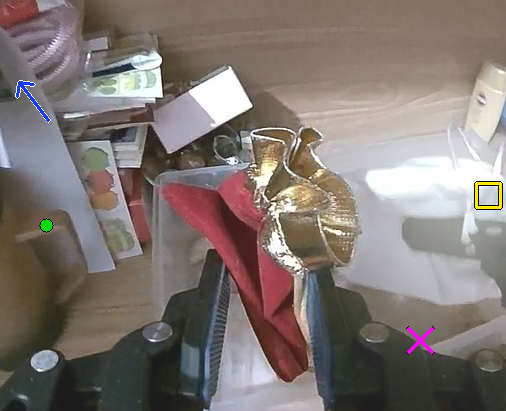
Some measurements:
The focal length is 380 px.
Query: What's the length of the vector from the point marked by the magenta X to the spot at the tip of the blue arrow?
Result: Approximately 285 mm.
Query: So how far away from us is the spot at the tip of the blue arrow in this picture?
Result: Approximately 156 mm.
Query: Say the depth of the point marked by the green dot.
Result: Approximately 193 mm.
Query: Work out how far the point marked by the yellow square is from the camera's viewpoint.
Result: Approximately 146 mm.
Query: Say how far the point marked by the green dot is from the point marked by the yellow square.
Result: Approximately 228 mm.
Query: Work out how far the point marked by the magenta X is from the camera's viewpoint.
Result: Approximately 228 mm.
